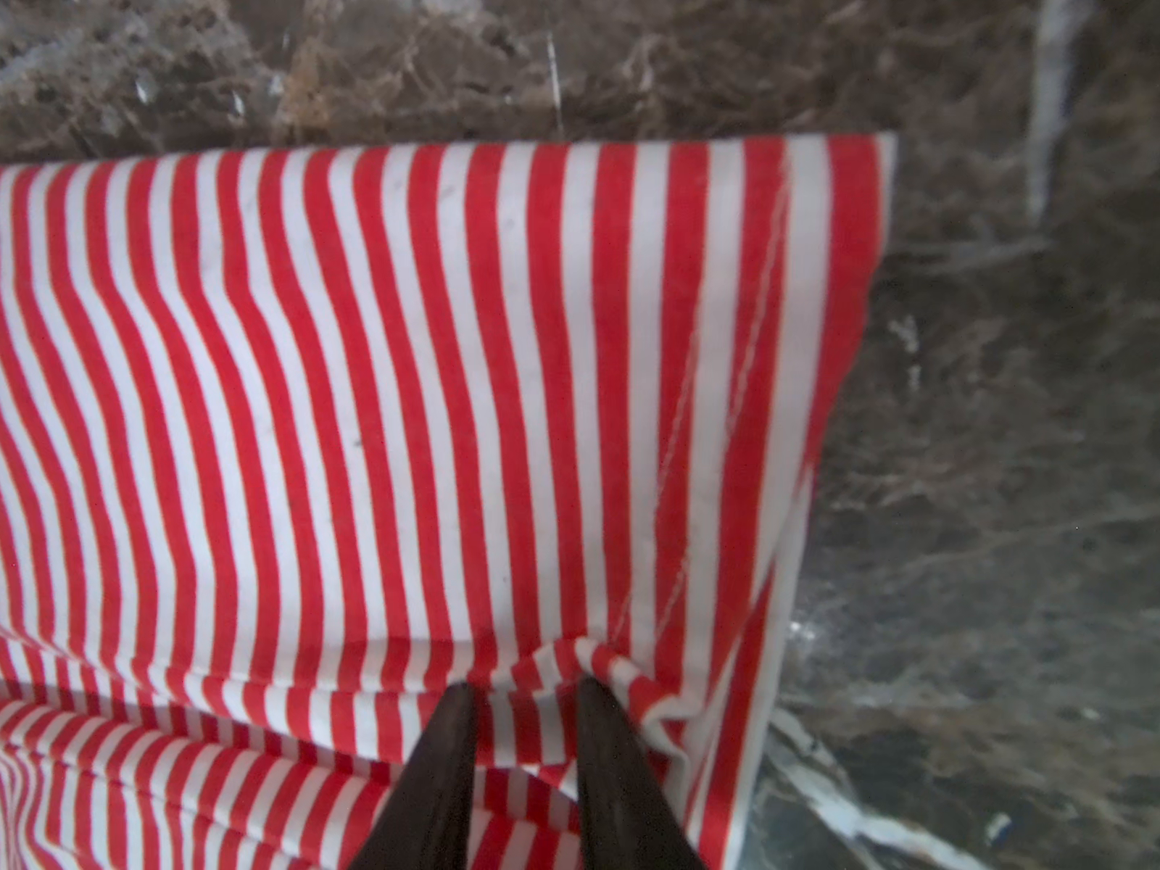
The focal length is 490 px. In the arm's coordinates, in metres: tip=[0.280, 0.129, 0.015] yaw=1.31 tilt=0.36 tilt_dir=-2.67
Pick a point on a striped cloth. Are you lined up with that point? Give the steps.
Striped cloth: pixel (291, 436)
Going straight down, the gripper lands at: (522, 707)
Error right in the picture: about -0.046 m
Error up in the picture: about 0.049 m
Picture right, in the arm's axes = (cos(yaw), sin(yaw)) = (cos(1.31), sin(1.31)) = (0.258, 0.966)
Picture up, in the arm's axes = (-sin(yaw), cos(yaw)) = (-0.966, 0.258)
Move = error right * picture right + error up * picture up = -0.046 * (0.258, 0.966) + 0.049 * (-0.966, 0.258) = (-0.059, -0.032) m
New position = tip + move = (0.280, 0.129) + (-0.059, -0.032) = (0.221, 0.097) m
Length of the move = sqrt((-0.059)^2 + (-0.032)^2) = 0.067 m
Lined up (within 0.02 m)? 0.067 >= 0.02, so no
